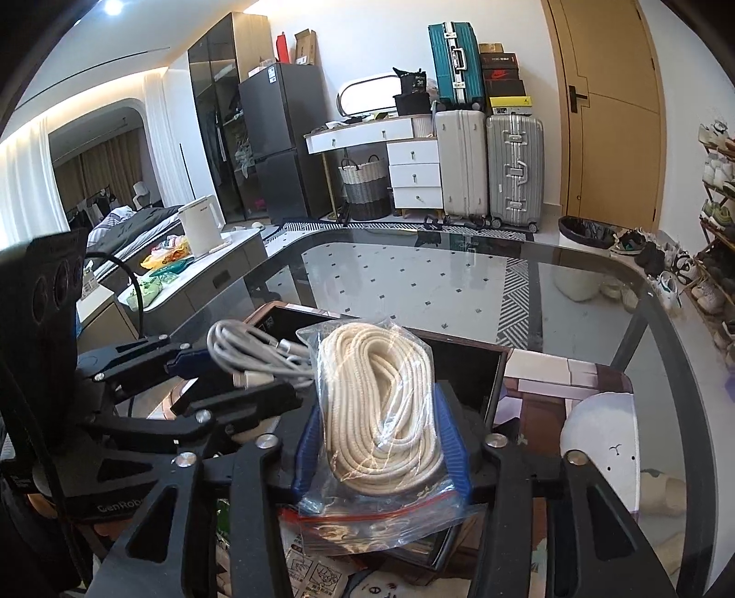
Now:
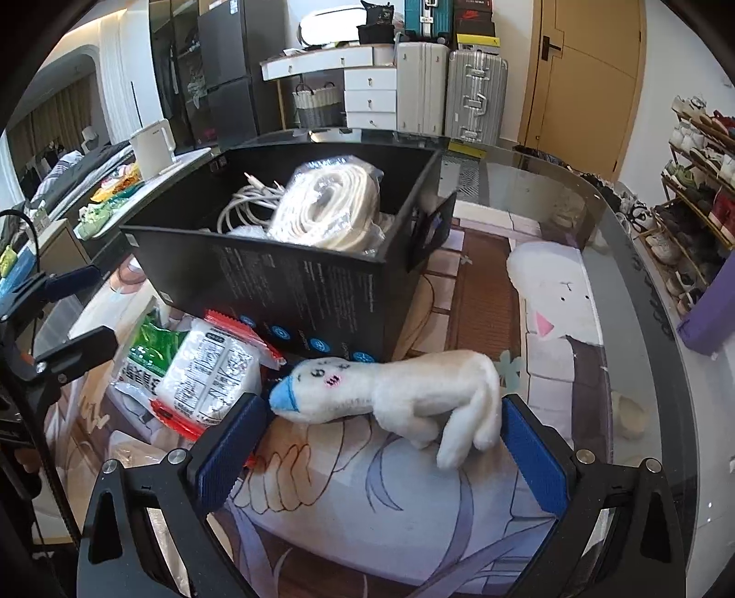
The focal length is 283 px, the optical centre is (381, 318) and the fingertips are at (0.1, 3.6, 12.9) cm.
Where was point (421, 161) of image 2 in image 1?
[490, 361]
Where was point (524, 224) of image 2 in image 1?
[581, 372]
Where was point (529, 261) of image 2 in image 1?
[584, 428]
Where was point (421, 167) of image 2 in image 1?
[492, 372]
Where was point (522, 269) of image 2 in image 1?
[576, 441]
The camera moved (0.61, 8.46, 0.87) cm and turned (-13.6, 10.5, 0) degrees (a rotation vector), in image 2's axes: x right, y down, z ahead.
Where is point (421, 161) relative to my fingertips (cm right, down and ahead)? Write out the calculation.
Same point in image 1: (490, 361)
Lens distortion: too large to triangulate
Depth ≈ 15.3 cm
Right of the camera ≈ 2.5 cm
Down from the camera ≈ -9.6 cm
Offset = (right, down, depth) − fingertips = (2.5, -9.6, 15.3) − (0.1, 3.6, 12.9) = (2.4, -13.2, 2.4) cm
Between the fingers? no
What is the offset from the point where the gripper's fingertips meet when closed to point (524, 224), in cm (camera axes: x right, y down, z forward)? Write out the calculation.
Same point in image 1: (581, 372)
Lens distortion: too large to triangulate
Depth ≈ 23.2 cm
Right of the camera ≈ 13.5 cm
Down from the camera ≈ -8.9 cm
Offset = (right, down, depth) − fingertips = (13.5, -8.9, 23.2) − (0.1, 3.6, 12.9) = (13.4, -12.5, 10.3) cm
Between the fingers? no
